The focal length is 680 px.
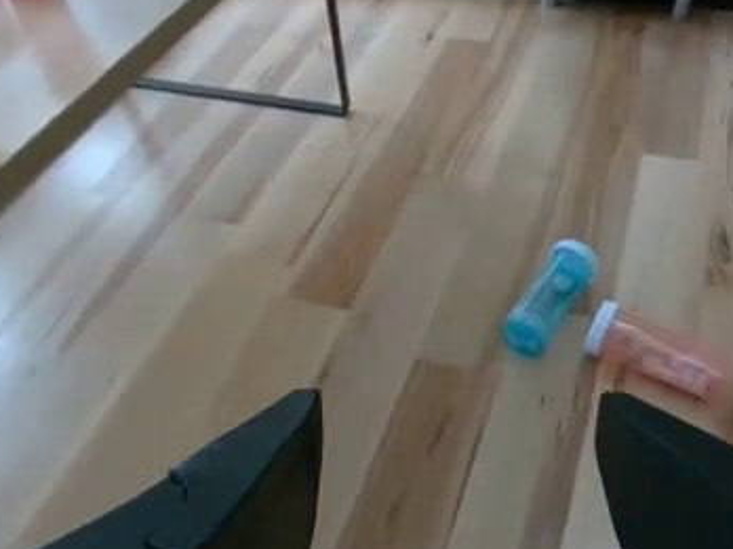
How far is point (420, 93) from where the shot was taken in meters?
0.502

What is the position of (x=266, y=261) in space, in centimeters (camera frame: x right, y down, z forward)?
(-5.7, -0.7, 40.0)

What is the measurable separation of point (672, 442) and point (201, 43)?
22.75 inches

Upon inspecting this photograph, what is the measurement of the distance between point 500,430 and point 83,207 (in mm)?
306

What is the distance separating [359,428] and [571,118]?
0.269 m

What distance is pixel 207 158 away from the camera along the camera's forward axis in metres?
0.475

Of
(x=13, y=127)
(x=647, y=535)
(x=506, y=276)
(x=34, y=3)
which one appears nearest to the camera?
(x=647, y=535)

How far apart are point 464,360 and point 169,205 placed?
223mm

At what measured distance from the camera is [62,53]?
0.286 meters

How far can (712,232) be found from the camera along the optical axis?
37.3 cm

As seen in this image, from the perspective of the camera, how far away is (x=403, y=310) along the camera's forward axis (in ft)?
1.188

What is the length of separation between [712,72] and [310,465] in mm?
495

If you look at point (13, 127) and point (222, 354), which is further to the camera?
point (222, 354)

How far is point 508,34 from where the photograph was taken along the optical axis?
1.789 ft

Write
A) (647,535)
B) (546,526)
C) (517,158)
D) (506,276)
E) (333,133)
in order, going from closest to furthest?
(647,535) → (546,526) → (506,276) → (517,158) → (333,133)

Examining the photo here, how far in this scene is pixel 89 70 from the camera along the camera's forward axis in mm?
275

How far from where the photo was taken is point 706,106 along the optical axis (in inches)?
17.86

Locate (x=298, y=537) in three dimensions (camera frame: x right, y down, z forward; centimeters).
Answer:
(-0.9, 3.4, 8.7)

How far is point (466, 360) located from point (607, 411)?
23.4 centimetres

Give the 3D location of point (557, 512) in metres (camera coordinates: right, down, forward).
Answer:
(0.080, 0.100, 0.276)

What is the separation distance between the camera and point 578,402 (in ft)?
1.018

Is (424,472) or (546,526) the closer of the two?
(546,526)

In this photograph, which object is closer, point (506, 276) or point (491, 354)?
point (491, 354)
